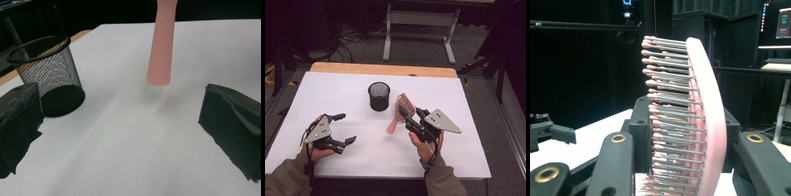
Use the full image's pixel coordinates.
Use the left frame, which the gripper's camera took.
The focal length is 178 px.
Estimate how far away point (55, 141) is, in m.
0.233
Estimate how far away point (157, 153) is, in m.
0.192
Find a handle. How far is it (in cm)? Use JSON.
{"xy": [161, 45], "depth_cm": 21.0}
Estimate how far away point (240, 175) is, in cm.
15.8
